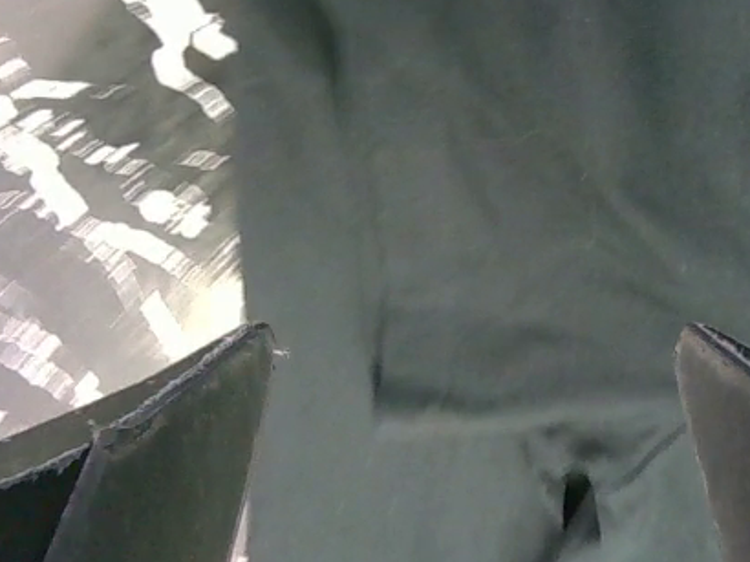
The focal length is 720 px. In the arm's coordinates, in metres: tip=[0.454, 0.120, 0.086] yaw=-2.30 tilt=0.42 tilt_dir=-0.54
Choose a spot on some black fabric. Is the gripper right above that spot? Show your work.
Black fabric: at (610, 77)
Going straight down, the gripper lands at: (495, 203)
Offset right in the picture ~ 0.031 m
Offset up in the picture ~ 0.039 m
Picture right, in the arm's axes = (cos(yaw), sin(yaw)) = (cos(-2.30), sin(-2.30)) = (-0.666, -0.746)
Picture up, in the arm's axes = (-sin(yaw), cos(yaw)) = (0.746, -0.666)
Move = offset right * picture right + offset up * picture up = 0.031 * (-0.666, -0.746) + 0.039 * (0.746, -0.666) = (0.008, -0.049) m
New position = tip + move = (0.454, 0.120) + (0.008, -0.049) = (0.462, 0.071) m
Length of the move = sqrt(0.008**2 + (-0.049)**2) = 0.050 m
Lined up (within 0.02 m)? 0.050 >= 0.02, so no
